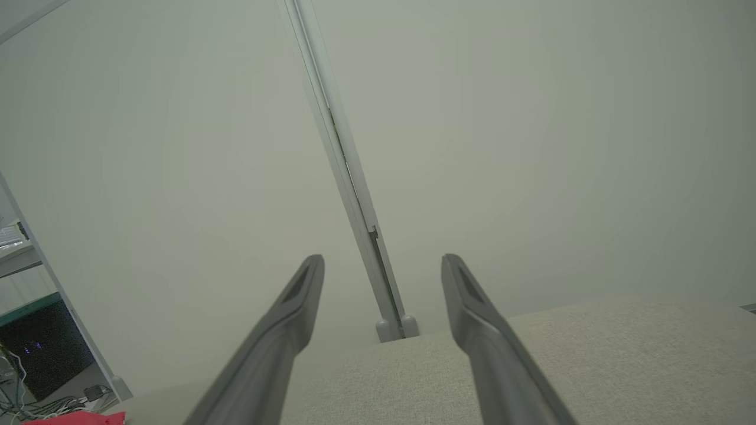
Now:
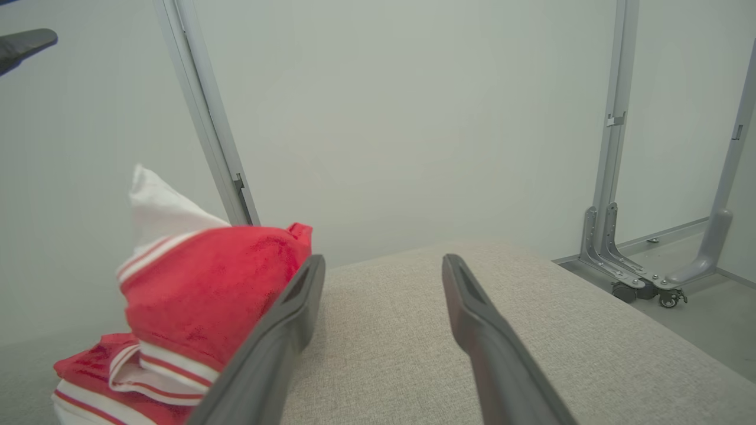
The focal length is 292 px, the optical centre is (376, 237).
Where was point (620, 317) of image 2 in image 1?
out of view
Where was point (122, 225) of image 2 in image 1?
[281, 274]
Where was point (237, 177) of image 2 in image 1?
[373, 229]
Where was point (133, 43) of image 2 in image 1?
[291, 125]
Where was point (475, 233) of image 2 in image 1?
[640, 275]
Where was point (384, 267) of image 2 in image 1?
[546, 331]
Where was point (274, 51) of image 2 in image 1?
[404, 111]
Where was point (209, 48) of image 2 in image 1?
[349, 119]
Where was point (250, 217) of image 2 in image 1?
[383, 265]
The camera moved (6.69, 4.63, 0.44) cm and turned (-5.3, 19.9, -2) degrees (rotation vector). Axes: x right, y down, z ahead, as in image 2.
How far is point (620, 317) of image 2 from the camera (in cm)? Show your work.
Same point in image 1: out of view, so can't triangulate
Depth ≈ 28.1 cm
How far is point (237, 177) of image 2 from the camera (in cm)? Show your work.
Same point in image 1: (373, 229)
Lens distortion: small
With the camera's turn undone = (373, 229) rotated by (5.3, -19.9, 2) degrees = (267, 198)
Parallax in x = 267 − 237 = 30 px
Pixels from centre = 267 − 376 = -109 px
Depth = (focal length × move right − pixels from centre × move ahead) / parallax = (292 × 6.69 − (-109) × 0.44) / 30 = (1953.48 − (-47.96)) / 30 = 2001.44 / 30 = 66.7 cm
